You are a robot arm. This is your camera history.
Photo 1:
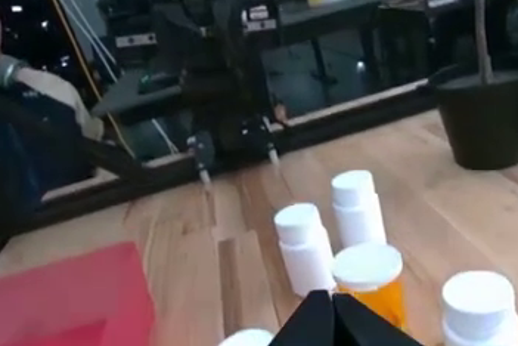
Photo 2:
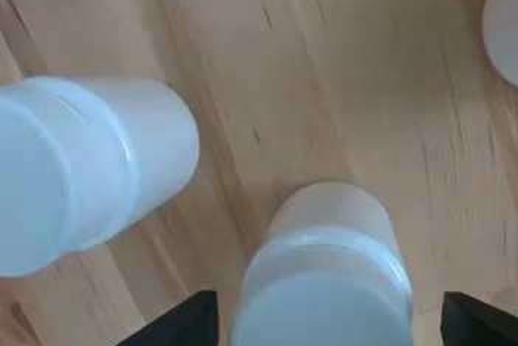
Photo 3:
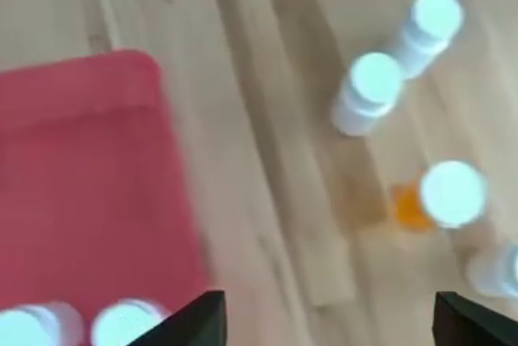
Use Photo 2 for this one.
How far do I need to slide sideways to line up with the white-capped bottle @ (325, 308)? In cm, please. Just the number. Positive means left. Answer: 0.5
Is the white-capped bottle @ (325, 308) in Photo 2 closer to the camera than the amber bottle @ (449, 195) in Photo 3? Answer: Yes
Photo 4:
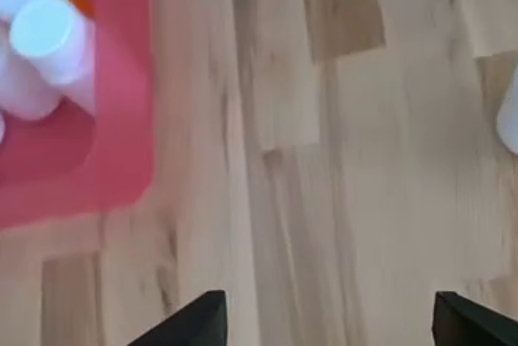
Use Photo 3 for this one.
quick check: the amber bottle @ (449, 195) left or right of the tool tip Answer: right
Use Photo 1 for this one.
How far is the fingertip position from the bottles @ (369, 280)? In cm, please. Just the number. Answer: 18.7
